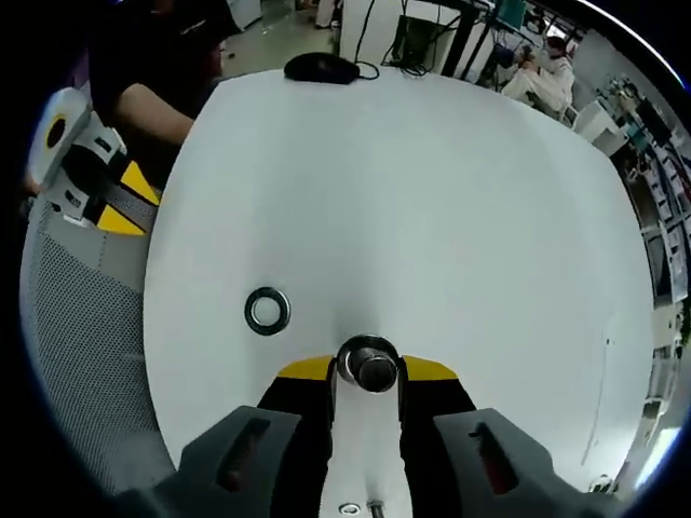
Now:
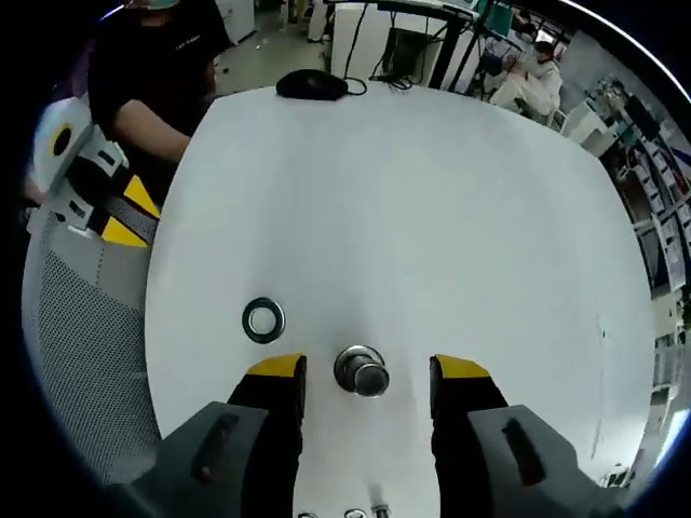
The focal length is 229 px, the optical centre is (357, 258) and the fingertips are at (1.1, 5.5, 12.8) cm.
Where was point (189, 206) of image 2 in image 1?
[191, 191]
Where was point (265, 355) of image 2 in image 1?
[267, 347]
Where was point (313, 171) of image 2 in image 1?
[322, 155]
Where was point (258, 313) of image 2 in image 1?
[261, 303]
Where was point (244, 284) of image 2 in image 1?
[246, 272]
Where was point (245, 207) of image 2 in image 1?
[249, 192]
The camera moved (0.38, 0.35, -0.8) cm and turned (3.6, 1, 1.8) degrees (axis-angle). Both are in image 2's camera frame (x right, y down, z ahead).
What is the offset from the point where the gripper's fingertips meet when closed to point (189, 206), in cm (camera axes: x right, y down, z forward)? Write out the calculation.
Same point in image 1: (191, 191)
Lens distortion: too large to triangulate
Estimated depth ≈ 19.5 cm
Right of the camera ≈ -18.3 cm
Down from the camera ≈ -5.6 cm
Offset = (right, down, depth) − fingertips = (-18.3, -5.6, 19.5) − (1.1, 5.5, 12.8) = (-19.4, -11.1, 6.7) cm
Between the fingers? no
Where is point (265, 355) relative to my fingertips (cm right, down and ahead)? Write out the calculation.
Same point in image 1: (267, 347)
Lens distortion: too large to triangulate
Estimated depth ≈ 15.6 cm
Right of the camera ≈ -7.2 cm
Down from the camera ≈ 7.6 cm
Offset = (right, down, depth) − fingertips = (-7.2, 7.6, 15.6) − (1.1, 5.5, 12.8) = (-8.3, 2.1, 2.8) cm
Between the fingers? no
